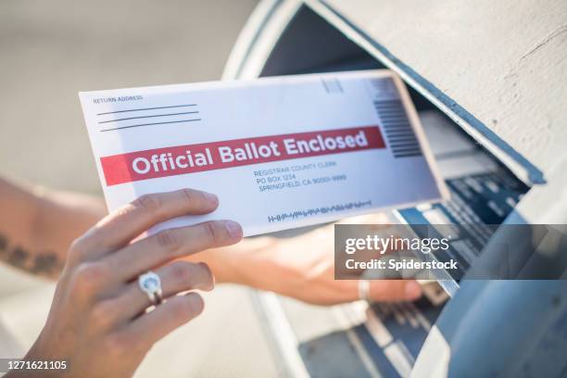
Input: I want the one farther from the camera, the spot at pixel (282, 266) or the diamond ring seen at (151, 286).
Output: The spot at pixel (282, 266).
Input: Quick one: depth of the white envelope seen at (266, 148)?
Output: Around 0.476 metres.
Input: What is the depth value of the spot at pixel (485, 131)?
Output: Around 0.419 metres.
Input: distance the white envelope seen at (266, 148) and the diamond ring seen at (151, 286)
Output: Around 0.118 metres.
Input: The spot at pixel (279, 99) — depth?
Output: Around 0.498 metres.
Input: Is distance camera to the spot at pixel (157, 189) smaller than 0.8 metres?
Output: Yes.
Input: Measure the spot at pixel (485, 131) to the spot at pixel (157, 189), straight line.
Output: Around 0.201 metres.
